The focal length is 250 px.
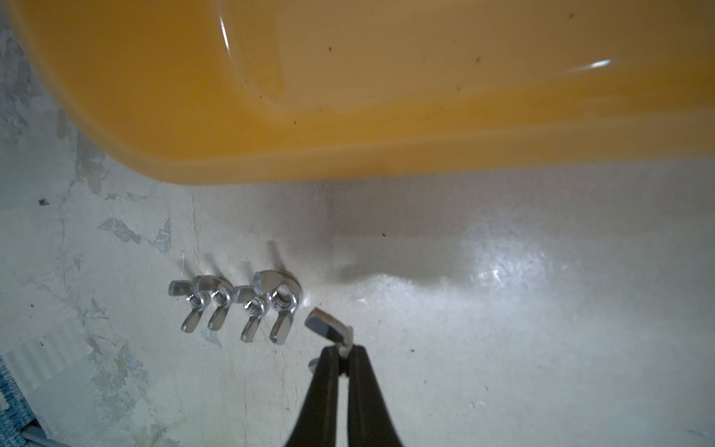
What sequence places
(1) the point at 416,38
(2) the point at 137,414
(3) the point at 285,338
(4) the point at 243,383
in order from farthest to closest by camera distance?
(2) the point at 137,414 → (4) the point at 243,383 → (3) the point at 285,338 → (1) the point at 416,38

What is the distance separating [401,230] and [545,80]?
2.70 inches

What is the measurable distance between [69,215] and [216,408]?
174 millimetres

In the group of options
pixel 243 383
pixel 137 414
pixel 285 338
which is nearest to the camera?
pixel 285 338

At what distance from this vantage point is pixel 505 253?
10.0 centimetres

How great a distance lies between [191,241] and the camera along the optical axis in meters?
0.153

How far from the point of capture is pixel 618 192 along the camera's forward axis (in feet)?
0.280

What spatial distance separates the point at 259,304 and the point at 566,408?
0.155 m

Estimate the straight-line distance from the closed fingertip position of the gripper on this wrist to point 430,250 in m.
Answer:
0.053

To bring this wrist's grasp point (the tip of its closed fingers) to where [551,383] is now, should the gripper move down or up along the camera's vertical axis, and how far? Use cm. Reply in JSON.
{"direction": "down", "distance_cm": 1.8}

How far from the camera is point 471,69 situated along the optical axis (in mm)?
84

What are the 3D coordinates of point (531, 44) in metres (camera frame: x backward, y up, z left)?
(-0.078, 0.051, -0.058)

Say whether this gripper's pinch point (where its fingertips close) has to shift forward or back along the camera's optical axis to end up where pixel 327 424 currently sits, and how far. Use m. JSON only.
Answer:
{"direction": "back", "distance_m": 0.037}

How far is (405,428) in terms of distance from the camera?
14.1cm

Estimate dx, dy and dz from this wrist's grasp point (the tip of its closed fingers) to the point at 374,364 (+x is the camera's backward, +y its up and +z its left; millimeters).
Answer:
(-39, -23, -15)

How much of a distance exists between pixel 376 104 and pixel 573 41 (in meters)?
0.062

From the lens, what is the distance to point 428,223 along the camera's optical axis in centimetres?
10.7

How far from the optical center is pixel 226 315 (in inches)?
6.14

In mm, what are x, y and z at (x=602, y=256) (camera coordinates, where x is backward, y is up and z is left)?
(-91, -13, -93)

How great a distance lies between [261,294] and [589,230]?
0.149 m

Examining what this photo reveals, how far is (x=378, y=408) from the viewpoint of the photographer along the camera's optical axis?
65mm

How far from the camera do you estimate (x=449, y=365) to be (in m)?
0.122

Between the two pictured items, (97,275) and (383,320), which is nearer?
(383,320)

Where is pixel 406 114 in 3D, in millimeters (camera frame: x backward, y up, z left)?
(-93, 36, -22)

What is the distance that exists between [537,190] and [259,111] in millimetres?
115

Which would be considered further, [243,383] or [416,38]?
[243,383]

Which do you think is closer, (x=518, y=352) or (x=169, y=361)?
(x=518, y=352)
